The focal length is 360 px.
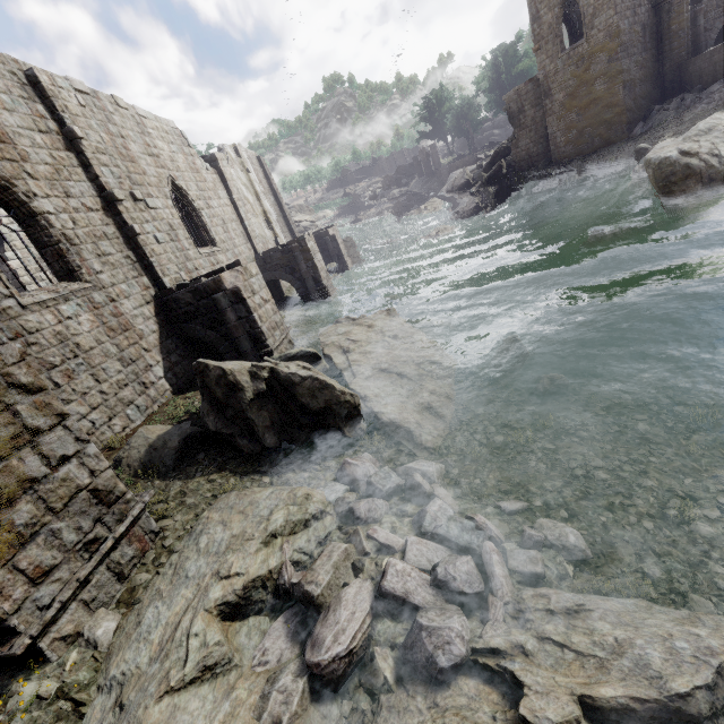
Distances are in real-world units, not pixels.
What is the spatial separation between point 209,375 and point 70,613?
434 cm

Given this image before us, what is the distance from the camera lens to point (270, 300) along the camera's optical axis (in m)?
13.5

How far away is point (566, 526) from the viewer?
5227mm

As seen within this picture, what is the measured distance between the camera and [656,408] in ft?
23.5

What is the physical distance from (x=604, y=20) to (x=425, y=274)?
66.8ft

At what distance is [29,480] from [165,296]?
8.42 metres

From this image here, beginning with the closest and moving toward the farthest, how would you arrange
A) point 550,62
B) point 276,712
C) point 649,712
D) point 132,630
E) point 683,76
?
point 649,712 < point 276,712 < point 132,630 < point 683,76 < point 550,62

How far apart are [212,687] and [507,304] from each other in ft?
45.4

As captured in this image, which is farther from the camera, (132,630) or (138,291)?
(138,291)

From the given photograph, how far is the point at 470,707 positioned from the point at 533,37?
38330mm

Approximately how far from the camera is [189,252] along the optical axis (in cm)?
1475

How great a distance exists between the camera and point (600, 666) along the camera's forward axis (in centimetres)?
337

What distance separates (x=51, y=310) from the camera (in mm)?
8539

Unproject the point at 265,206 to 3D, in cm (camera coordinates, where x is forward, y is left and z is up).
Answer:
(2484, 664, 1068)

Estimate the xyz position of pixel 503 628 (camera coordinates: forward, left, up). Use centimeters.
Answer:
(402, -157, -296)

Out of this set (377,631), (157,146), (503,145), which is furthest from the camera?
(503,145)

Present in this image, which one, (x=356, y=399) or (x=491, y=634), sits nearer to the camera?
(x=491, y=634)

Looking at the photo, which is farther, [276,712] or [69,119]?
[69,119]

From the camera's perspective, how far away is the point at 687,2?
22.9 m

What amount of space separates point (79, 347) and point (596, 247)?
57.4 feet

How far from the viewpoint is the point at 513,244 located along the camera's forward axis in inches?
869

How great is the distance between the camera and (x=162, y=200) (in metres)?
14.1

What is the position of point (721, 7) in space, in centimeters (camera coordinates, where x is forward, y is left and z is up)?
(2347, -2329, 2299)
